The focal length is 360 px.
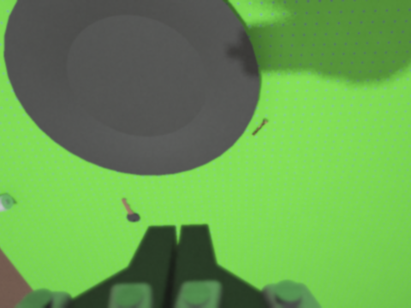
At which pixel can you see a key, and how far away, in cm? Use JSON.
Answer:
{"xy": [130, 214], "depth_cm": 52.5}

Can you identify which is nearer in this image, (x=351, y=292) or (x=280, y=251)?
(x=280, y=251)

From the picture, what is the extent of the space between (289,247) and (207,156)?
24.9cm

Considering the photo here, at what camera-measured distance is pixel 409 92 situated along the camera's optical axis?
37.8 centimetres

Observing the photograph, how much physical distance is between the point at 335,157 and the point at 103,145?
279 mm

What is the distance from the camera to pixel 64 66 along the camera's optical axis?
367 mm

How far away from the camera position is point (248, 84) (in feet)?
1.186

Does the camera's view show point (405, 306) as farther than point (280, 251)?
Yes

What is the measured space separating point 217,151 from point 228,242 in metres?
0.208

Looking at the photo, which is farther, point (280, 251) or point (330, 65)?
point (280, 251)

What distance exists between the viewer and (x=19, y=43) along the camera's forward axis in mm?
341

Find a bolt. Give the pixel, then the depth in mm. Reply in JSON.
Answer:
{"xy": [260, 126], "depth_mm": 409}

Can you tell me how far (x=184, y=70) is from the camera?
1.198 feet

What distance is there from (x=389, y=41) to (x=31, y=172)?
0.442 meters

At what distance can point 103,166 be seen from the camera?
442 mm

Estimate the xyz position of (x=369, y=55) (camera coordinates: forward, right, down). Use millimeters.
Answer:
(351, 162, -98)

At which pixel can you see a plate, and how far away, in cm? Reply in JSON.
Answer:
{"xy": [133, 80], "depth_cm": 37.5}

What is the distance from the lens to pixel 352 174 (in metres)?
0.463

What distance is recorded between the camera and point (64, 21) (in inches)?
13.05

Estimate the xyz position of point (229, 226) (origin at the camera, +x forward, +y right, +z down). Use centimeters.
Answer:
(54.4, 3.5, 10.8)
